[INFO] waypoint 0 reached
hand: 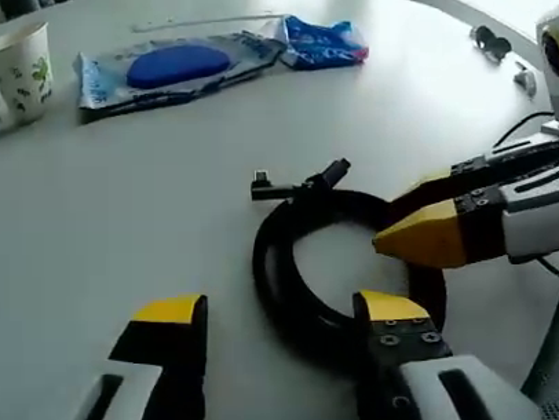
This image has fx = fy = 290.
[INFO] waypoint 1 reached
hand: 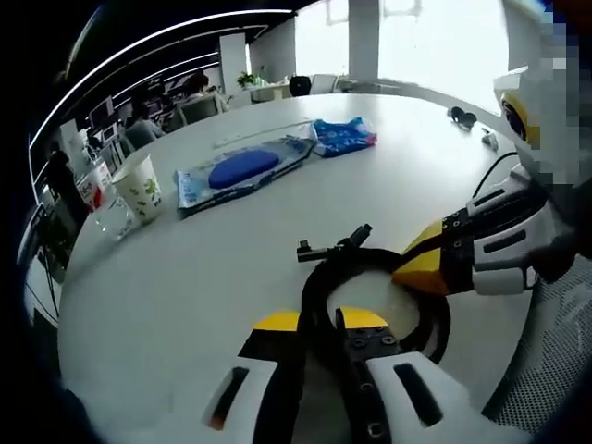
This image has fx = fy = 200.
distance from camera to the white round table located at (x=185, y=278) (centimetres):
15
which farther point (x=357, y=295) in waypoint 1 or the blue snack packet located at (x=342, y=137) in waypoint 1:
blue snack packet located at (x=342, y=137) in waypoint 1
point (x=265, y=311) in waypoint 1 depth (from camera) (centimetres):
13
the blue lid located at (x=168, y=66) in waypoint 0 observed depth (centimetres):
24
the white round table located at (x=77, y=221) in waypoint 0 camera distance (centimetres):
14
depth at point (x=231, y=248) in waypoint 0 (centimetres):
15
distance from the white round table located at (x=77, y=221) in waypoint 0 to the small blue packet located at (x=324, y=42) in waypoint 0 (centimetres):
35
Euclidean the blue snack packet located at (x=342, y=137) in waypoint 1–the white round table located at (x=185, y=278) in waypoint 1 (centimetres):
32
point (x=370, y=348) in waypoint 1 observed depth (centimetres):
7
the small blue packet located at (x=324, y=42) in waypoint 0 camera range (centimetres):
33
